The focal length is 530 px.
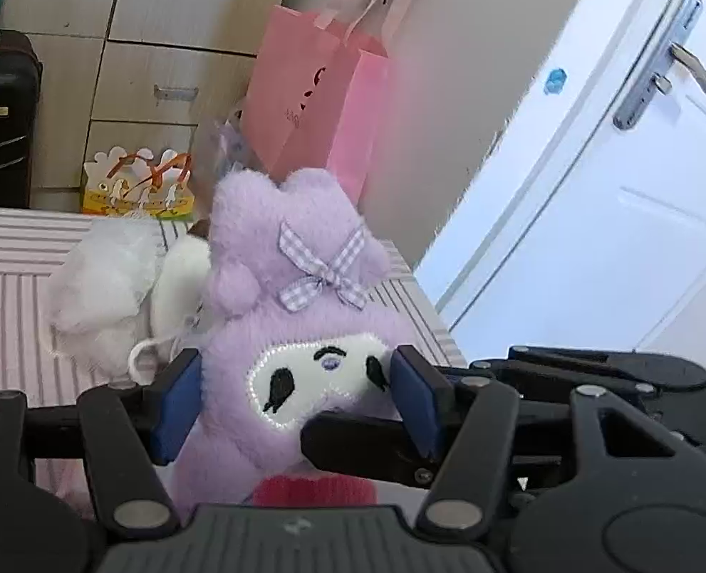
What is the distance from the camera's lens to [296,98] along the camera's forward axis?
82.3 cm

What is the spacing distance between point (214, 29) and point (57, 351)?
0.914 meters

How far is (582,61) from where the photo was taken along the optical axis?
548 mm

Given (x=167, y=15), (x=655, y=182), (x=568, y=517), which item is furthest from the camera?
(x=167, y=15)

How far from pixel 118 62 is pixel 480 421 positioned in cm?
106.3

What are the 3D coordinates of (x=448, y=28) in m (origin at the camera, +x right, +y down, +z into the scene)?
(0.137, -0.344, 0.653)

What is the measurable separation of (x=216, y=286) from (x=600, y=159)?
2.255 feet

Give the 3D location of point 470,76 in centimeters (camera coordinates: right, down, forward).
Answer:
(15.4, -26.2, 62.9)

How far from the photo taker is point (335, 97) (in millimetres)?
729

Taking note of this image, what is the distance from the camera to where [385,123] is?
765mm

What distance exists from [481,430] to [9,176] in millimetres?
908

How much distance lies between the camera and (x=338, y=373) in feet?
0.496

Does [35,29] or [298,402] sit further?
[35,29]

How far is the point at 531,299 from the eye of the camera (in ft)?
2.929

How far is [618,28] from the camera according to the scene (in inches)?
20.76

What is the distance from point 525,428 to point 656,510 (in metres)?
0.041

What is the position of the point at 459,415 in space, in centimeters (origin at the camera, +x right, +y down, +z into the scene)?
(2.3, 2.7, 11.0)

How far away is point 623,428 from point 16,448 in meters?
0.105

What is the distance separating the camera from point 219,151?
42.75 inches

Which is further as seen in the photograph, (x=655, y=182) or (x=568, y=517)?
(x=655, y=182)

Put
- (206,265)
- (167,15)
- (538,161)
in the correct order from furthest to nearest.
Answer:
(167,15) > (538,161) > (206,265)

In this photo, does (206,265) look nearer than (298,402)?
No

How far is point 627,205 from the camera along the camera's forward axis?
2.616ft
